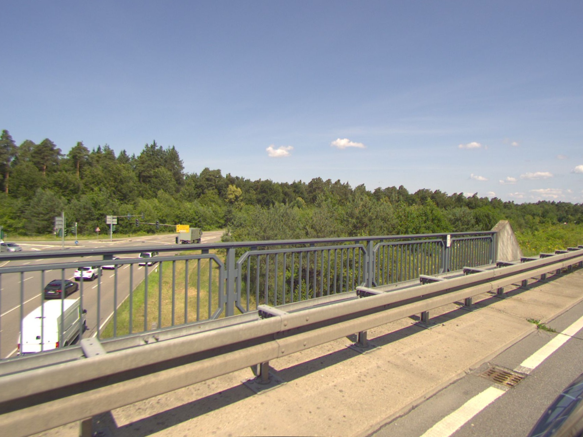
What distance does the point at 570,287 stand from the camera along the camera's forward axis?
293 inches

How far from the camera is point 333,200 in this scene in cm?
4778

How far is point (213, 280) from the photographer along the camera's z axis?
46228mm

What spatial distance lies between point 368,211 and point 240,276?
784 inches

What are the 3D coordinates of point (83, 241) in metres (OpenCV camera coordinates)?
(-44.23, 4.70, 75.97)

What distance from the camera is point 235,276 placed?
156ft

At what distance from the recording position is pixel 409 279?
11.0 metres

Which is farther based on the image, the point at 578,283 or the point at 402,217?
the point at 402,217

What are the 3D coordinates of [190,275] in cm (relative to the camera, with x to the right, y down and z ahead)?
(-1391, 751, 4935)

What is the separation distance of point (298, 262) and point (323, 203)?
7650mm

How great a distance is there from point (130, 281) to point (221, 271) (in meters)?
14.0

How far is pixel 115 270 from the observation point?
4717 cm

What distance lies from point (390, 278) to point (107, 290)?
3323 centimetres

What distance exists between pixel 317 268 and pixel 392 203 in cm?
3445

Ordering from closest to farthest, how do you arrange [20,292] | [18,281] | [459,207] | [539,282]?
[539,282] → [20,292] → [18,281] → [459,207]

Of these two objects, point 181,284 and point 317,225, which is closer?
point 317,225

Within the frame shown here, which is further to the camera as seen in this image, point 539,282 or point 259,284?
point 259,284

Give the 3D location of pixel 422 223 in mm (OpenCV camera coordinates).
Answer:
(15620, 556, 43655)

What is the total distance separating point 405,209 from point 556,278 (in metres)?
38.1

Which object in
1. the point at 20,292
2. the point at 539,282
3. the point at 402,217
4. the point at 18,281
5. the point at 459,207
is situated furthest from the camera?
the point at 459,207

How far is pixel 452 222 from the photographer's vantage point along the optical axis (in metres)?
57.6

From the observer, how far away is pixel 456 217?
62.3m

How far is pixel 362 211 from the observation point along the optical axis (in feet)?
120
